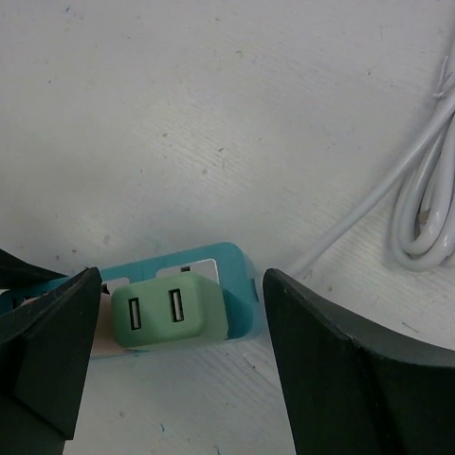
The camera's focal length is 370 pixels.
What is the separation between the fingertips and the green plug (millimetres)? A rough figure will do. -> Close to 15 millimeters.
